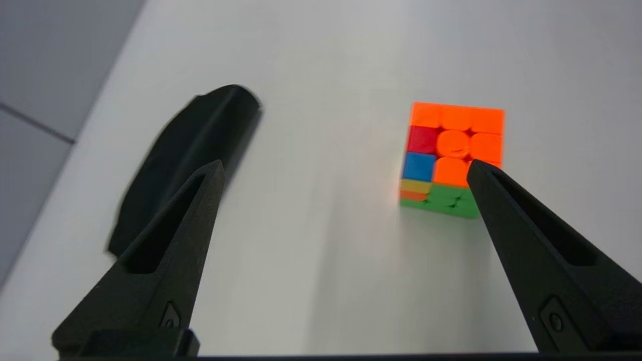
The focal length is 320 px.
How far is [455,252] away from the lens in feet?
0.74

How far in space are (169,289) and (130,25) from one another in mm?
434

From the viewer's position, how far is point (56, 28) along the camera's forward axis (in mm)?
315

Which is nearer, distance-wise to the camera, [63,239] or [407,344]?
[407,344]

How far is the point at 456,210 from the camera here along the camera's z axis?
0.22m

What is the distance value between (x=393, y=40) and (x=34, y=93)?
1.127 ft

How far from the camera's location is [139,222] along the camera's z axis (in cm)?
25.2

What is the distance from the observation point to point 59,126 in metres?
0.33

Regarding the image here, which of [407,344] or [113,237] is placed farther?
[113,237]

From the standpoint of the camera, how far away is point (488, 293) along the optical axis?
211 mm

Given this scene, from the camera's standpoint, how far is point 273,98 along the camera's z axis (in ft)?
1.01

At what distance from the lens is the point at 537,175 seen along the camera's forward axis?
23.0cm

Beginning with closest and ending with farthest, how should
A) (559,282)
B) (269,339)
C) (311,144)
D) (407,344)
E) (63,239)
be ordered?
1. (559,282)
2. (407,344)
3. (269,339)
4. (311,144)
5. (63,239)

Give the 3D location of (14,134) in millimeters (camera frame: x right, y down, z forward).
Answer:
(-286, -46, 295)

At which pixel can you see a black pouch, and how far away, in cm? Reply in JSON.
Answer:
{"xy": [185, 165], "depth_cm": 25.7}

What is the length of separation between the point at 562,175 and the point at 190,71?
0.35 m

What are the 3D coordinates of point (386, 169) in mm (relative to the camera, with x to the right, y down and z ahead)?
(48, -12, 257)

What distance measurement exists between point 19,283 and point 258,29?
1.103 feet
